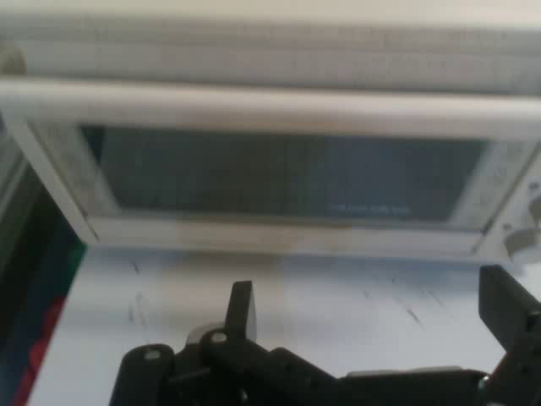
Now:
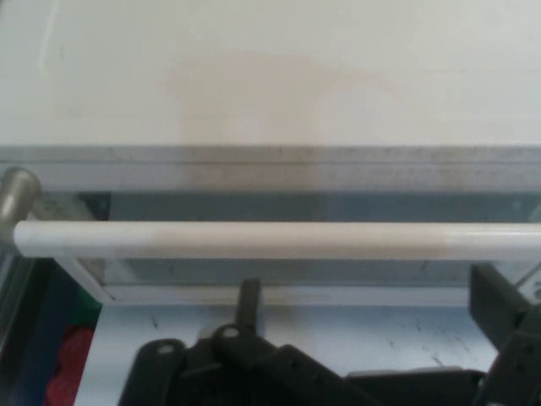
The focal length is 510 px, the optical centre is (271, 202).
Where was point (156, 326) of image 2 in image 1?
[138, 272]
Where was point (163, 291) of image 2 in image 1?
[144, 227]
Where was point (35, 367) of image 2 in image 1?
[19, 328]
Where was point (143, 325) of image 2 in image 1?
[124, 267]
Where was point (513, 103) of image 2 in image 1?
[466, 2]
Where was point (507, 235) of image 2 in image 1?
[454, 109]
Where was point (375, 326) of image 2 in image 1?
[351, 277]
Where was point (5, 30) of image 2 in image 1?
out of view
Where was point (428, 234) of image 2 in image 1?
[381, 106]
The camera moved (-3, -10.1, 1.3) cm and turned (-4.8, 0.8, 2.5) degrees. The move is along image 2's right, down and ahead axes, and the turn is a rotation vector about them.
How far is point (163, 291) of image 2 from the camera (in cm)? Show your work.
In image 1: (144, 227)
Lens distortion: small
Without the rotation = (144, 227) rotated by (4.8, -0.8, -2.5) degrees = (137, 190)
Parallax in y = 190 - 291 = -101 px
Pixels from centre = 190 - 202 = -12 px
Depth = (focal length * move down - pixels from centre * move ahead) / parallax = (510 * (-10.1) - (-12) * 1.3) / (-101) = (-5151 - (-15.6)) / (-101) = -5135.4 / (-101) = 50.8 cm
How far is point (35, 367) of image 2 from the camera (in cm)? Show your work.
In image 1: (19, 328)
Lens distortion: small
Without the rotation = (19, 328) rotated by (4.8, -0.8, -2.5) degrees = (19, 295)
Parallax in y = 295 - 367 = -72 px
Pixels from centre = 295 - 202 = 93 px
Depth = (focal length * move down - pixels from centre * move ahead) / parallax = (510 * (-10.1) - 93 * 1.3) / (-72) = (-5151 - 120.9) / (-72) = -5271.9 / (-72) = 73.2 cm
